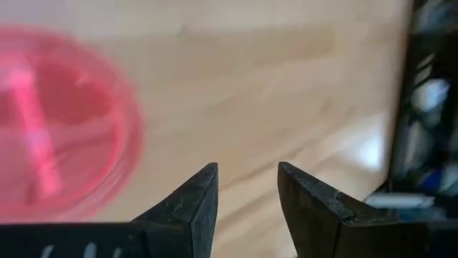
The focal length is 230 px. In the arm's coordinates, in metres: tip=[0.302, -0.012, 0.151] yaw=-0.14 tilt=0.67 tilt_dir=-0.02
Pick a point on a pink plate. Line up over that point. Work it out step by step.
Pink plate: pixel (61, 125)
Where the gripper would land: (146, 118)
Error right in the picture ≈ -0.067 m
Error up in the picture ≈ 0.004 m
Picture right, in the arm's axes = (cos(yaw), sin(yaw)) = (cos(-0.14), sin(-0.14)) = (0.990, -0.140)
Picture up, in the arm's axes = (-sin(yaw), cos(yaw)) = (0.140, 0.990)
Move = error right · picture right + error up · picture up = -0.067 · (0.990, -0.140) + 0.004 · (0.140, 0.990) = (-0.066, 0.013) m
New position = tip + move = (0.302, -0.012) + (-0.066, 0.013) = (0.236, 0.001) m
Length of the move = √((-0.066)² + 0.013²) = 0.067 m
Lined up before moving (within 0.02 m)? 0.067 ≥ 0.02, so no
